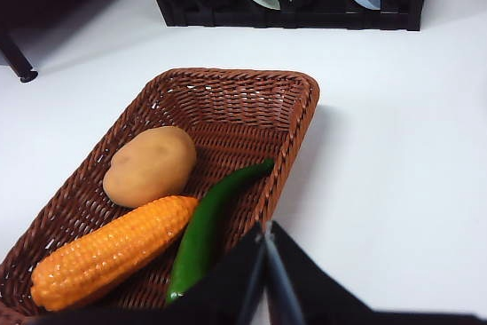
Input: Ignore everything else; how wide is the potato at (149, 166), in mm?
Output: 85
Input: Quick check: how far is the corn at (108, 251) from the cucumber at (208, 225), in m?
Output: 0.078
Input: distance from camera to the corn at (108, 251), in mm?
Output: 307
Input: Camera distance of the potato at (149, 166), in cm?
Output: 34.9
